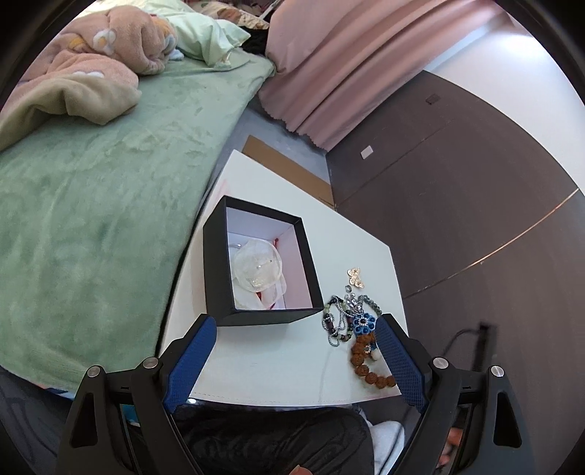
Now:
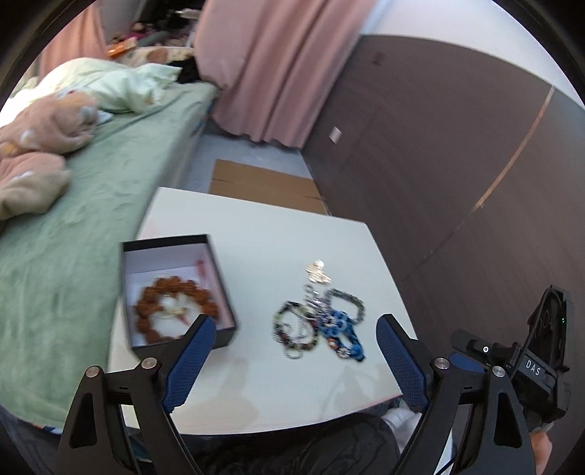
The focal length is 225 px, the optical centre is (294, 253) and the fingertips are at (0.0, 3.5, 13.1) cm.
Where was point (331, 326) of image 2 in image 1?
[363, 325]
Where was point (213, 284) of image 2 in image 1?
[295, 265]
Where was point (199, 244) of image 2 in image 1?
[287, 224]
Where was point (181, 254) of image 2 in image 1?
[266, 227]
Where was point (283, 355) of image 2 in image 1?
[327, 341]
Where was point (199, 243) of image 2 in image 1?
[288, 223]
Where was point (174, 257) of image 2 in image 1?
[258, 227]
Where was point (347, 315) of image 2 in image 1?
[374, 319]
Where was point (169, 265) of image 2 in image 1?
[250, 232]
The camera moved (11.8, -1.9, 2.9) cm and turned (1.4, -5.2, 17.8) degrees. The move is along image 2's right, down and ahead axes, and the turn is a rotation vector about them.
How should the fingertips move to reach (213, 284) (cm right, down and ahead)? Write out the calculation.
Match in image 1: (295, 265)
Lens distortion: small
With the camera's turn undone = (295, 265) rotated by (-1.4, 5.2, -17.8) degrees = (320, 266)
Disparity in x = 320 - 213 = 107 px
Pixels from centre = 320 - 294 = 26 px
Depth = (focal length * move right - pixels from centre * move ahead) / disparity = (225 * 11.8 - 26 * 2.9) / 107 = (2655 - 75.4) / 107 = 2579.6 / 107 = 24.1 cm
Right of the camera ≈ -9.1 cm
Down from the camera ≈ 3.4 cm
From the fingertips = (right, down, depth) - fingertips = (-9.1, 3.4, 24.1) - (0.0, 3.5, 13.1) = (-9.1, -0.1, 11.0) cm
Between the fingers? no
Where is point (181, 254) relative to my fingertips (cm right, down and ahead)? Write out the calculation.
Match in image 1: (266, 227)
Lens distortion: too large to triangulate
Estimated depth ≈ 24.5 cm
Right of the camera ≈ -13.5 cm
Down from the camera ≈ 0.1 cm
From the fingertips = (right, down, depth) - fingertips = (-13.5, 0.1, 24.5) - (0.0, 3.5, 13.1) = (-13.5, -3.4, 11.4) cm
Between the fingers? no
